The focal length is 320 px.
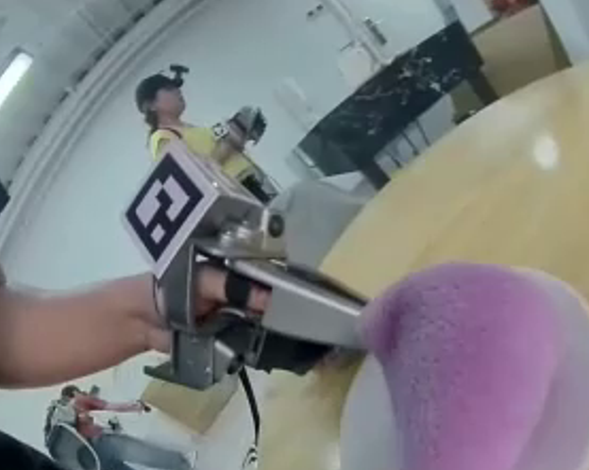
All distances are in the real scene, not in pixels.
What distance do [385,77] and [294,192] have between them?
0.38 metres

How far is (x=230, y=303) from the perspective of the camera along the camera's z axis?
20.3cm

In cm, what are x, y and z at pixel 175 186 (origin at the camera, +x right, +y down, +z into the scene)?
(-7.3, -3.1, 21.9)

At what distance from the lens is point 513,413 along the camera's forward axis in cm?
6.5

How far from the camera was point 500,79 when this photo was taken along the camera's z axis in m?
0.89

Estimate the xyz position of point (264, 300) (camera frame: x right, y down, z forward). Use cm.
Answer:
(-1.8, 3.7, 19.4)

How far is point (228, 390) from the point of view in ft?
10.21

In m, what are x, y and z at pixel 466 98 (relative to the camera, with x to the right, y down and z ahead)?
(0.445, -0.417, 0.849)

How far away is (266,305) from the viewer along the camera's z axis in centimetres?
19.2

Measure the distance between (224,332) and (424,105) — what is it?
786mm

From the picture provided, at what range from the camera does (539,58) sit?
29.53 inches

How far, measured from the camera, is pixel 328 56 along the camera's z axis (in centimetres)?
287.5

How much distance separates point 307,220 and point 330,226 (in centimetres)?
7.0

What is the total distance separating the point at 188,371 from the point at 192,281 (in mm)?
57

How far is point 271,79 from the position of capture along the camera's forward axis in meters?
2.88

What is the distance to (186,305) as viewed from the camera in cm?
20.5
